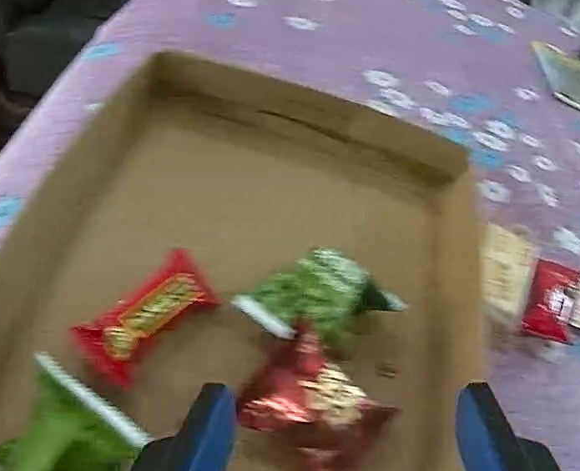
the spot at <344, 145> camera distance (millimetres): 308
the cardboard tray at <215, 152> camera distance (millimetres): 292
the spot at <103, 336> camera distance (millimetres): 191
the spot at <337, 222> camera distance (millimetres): 281
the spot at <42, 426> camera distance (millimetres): 150
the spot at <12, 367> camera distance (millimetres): 189
